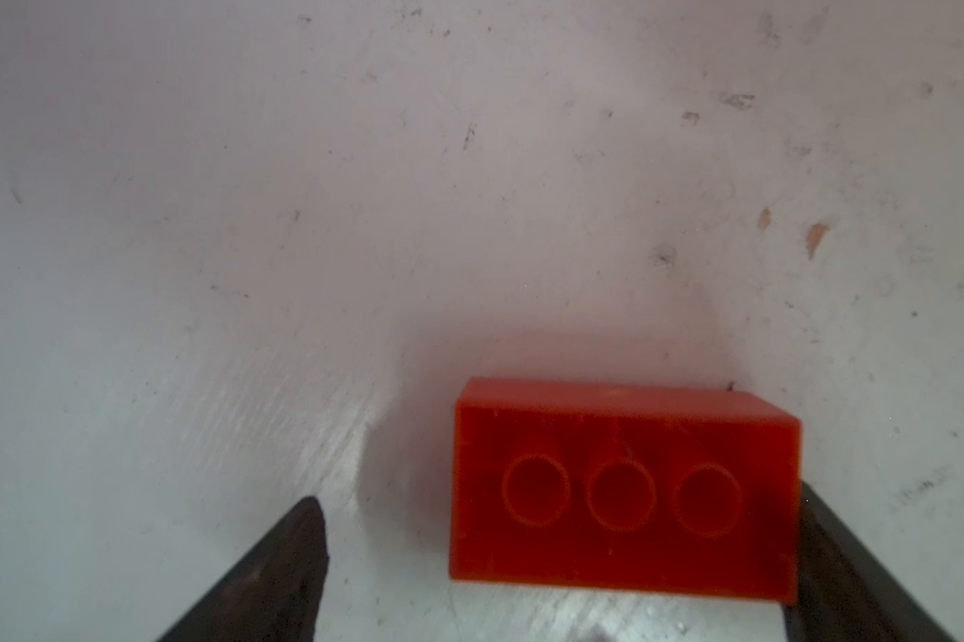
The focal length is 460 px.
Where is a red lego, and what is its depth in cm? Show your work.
Position in the image: (620, 488)
Edges: (453, 481), (799, 498)
Span in the image = √((799 - 453)² + (498 - 481)²) = 346 px
Real span ≈ 6.4 cm
Distance = focal length × real span / span in the image = 460 × 6.4 / 346 = 8.5 cm
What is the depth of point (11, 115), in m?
0.114
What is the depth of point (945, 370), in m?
0.103
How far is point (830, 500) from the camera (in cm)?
10.4
